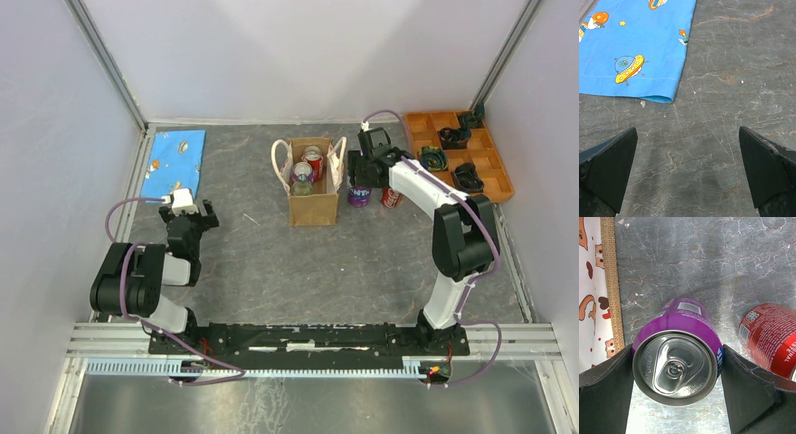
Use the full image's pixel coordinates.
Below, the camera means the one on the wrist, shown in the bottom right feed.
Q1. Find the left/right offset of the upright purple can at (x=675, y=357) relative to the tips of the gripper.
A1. Maybe 0.001 meters to the left.

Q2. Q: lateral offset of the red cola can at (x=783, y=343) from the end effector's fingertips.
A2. 0.071 meters to the right, approximately.

